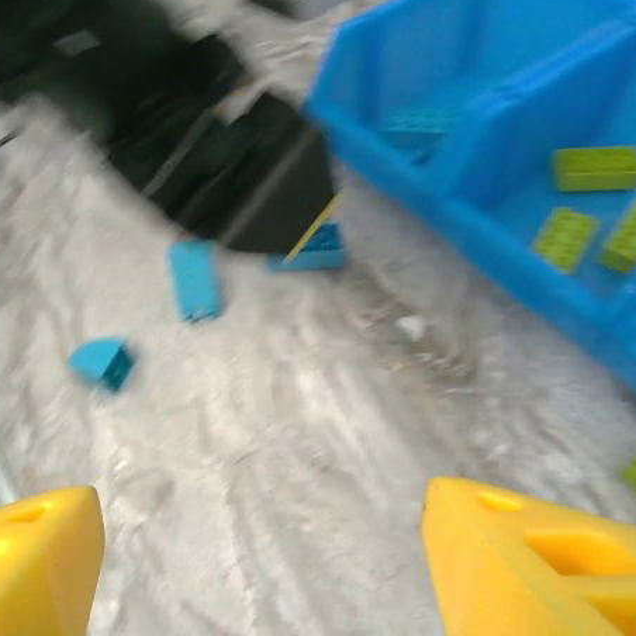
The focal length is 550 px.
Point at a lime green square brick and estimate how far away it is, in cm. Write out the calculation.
Pixel: (567, 234)
Opposite edges: (545, 225), (586, 250)
Apparent size = √((586 - 545)² + (250 - 225)²) = 48 px
Actual size ≈ 3.5 cm
Distance from the camera = focal length × actual size / apparent size = 550 × 3.5 / 48 = 40.1 cm
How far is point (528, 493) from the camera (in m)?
0.33
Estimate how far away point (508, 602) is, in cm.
6.4
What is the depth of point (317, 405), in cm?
38.2
